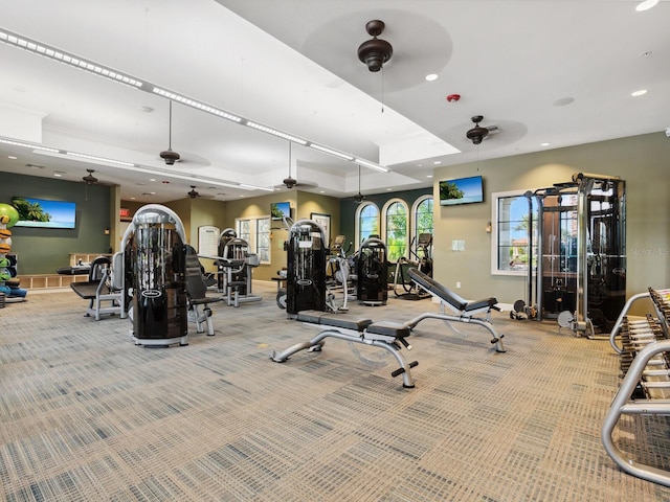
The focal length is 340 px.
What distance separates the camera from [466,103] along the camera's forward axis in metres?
4.74

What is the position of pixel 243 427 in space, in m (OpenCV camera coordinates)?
(-0.60, 1.16, 2.27)

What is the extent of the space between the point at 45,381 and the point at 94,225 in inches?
380

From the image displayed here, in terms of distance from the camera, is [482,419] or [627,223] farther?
[627,223]

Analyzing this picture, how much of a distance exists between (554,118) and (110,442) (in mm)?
6438

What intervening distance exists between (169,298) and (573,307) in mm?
6141

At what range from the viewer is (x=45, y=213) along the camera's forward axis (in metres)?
9.98

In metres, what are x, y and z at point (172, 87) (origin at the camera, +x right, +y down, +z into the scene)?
(-2.63, -2.64, 5.55)

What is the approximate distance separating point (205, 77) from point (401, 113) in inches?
118

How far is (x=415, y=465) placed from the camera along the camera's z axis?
6.13ft

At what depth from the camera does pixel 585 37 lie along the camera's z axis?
326cm

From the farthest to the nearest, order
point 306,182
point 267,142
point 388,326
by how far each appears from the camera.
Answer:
point 306,182, point 267,142, point 388,326

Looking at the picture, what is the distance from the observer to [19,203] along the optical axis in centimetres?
956

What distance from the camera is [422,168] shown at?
27.6ft

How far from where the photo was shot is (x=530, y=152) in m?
6.88

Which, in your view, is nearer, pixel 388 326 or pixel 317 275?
pixel 388 326

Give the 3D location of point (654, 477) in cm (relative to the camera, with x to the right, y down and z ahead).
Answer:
(160, 114, 172)

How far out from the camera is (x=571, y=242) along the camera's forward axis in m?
5.76

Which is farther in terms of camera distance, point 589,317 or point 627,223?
point 627,223

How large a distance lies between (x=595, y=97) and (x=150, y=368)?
245 inches

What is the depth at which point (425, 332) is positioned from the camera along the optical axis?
16.4 ft

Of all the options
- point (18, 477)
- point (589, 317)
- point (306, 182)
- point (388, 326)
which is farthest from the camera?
point (306, 182)

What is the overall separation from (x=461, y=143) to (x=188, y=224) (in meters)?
10.9
